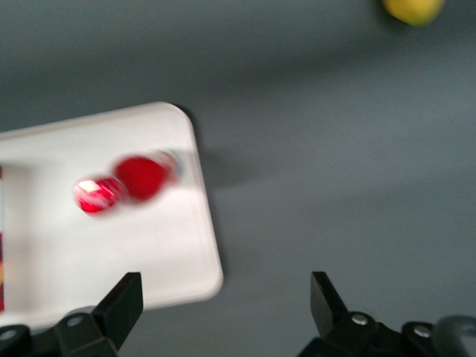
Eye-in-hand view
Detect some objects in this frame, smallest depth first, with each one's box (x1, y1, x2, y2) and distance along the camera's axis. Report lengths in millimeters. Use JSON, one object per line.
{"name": "red bottle", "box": [74, 152, 178, 213], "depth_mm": 257}
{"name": "red ball", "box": [112, 156, 173, 202], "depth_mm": 262}
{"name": "white tray", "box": [0, 103, 222, 327], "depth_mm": 395}

